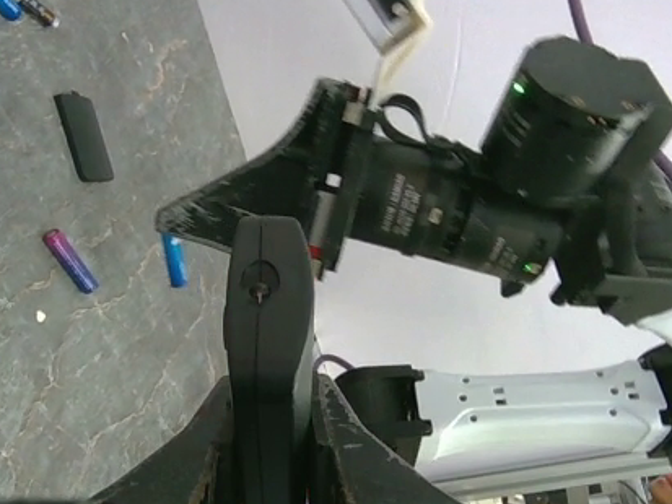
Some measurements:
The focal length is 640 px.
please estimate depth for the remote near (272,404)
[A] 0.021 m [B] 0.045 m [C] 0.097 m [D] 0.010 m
C
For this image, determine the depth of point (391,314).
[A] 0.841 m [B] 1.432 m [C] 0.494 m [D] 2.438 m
A
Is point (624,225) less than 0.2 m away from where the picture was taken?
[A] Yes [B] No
B
